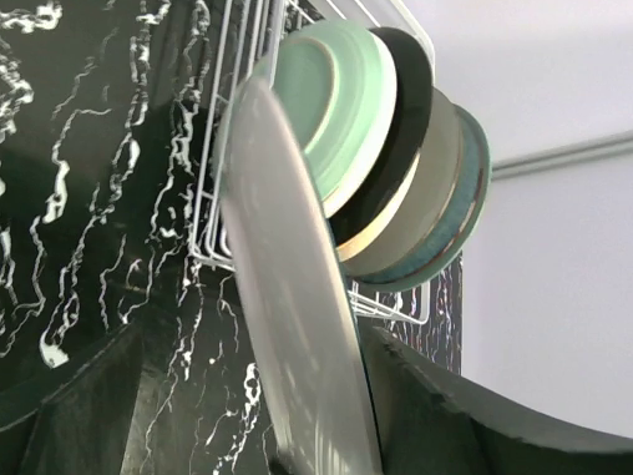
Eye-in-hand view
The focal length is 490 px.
Relative to the gripper, the plate at [335, 85] is on the right.
Ignoring sideways offset, the plate at [335, 85] is ahead of the fingertips along the gripper's pointing direction by 27 centimeters.
